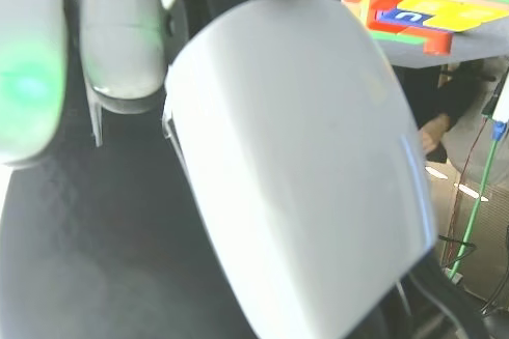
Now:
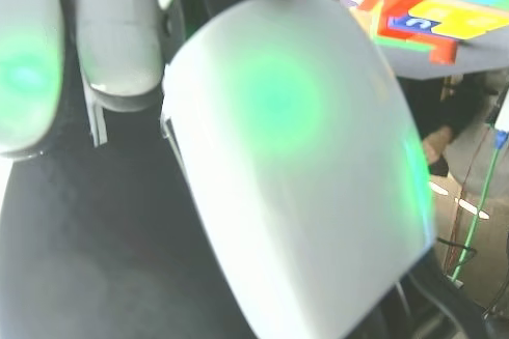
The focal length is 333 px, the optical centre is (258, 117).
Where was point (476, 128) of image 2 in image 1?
[474, 114]
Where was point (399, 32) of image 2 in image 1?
[389, 26]
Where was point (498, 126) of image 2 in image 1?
[496, 117]
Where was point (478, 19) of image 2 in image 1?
[472, 11]
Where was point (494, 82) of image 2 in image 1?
[492, 67]
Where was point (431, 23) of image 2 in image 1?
[422, 16]
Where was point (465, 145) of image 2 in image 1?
[464, 132]
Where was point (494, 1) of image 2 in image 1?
out of view
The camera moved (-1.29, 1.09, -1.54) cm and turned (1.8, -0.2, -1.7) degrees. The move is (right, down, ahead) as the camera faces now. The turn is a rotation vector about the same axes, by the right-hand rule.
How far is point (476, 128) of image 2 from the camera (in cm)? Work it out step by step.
Match in image 1: (474, 114)
Lens distortion: small
Corrected for the turn = (474, 114) rotated by (-1.8, 0.2, 1.7) degrees = (476, 131)
Disparity in y = 131 - 128 = 3 px, too small to triangulate
Estimated depth ≈ 111.7 cm
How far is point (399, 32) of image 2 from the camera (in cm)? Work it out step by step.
Match in image 1: (389, 26)
Lens distortion: small
Corrected for the turn = (389, 26) rotated by (-1.8, 0.2, 1.7) degrees = (392, 41)
Disparity in y = 41 - 32 = 9 px, too small to triangulate
Estimated depth ≈ 28.3 cm
